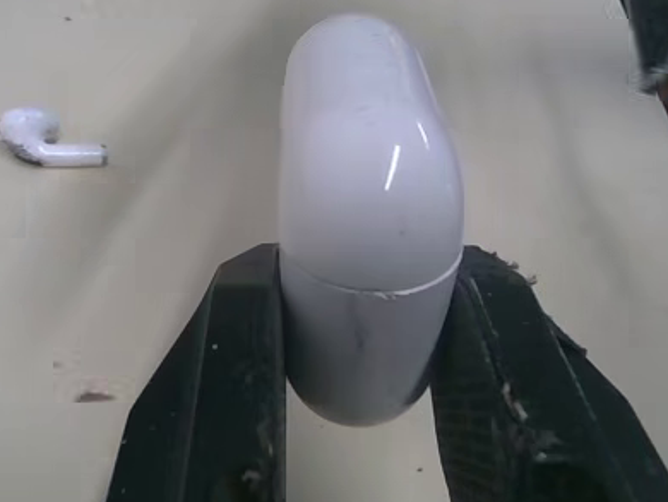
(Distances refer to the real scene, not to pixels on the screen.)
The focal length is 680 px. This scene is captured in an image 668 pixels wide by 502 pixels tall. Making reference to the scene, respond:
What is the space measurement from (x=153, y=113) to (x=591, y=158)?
171mm

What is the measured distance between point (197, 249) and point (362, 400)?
0.339 feet

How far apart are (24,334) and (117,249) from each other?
0.111ft

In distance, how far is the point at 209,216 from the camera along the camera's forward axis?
185 millimetres

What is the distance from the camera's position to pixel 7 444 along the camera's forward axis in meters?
0.122

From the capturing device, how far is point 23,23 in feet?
0.815

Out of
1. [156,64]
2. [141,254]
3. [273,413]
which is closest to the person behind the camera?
[273,413]

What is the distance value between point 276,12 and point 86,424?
23.5 cm

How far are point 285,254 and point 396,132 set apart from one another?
0.018 meters

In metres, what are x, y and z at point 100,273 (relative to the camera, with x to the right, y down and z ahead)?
(-0.056, 0.005, 0.160)

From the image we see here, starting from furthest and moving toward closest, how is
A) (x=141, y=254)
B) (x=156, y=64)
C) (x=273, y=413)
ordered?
1. (x=156, y=64)
2. (x=141, y=254)
3. (x=273, y=413)

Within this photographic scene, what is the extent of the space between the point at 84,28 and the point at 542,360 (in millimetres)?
244

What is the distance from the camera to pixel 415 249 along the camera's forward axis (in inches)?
2.75

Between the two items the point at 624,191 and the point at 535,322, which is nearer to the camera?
the point at 535,322

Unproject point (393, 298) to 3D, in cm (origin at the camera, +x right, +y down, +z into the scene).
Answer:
(0.6, 0.5, 7.2)

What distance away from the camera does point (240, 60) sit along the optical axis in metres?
0.264

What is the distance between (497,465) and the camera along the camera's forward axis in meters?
0.066

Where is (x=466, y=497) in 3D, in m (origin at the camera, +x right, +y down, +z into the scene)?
(0.014, 0.026, 0.073)

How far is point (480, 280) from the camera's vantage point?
0.247 feet

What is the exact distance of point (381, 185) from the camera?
0.225ft

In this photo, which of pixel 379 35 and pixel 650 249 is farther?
pixel 650 249

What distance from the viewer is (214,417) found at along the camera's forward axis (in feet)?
0.207

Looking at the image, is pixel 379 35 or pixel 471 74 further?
pixel 471 74
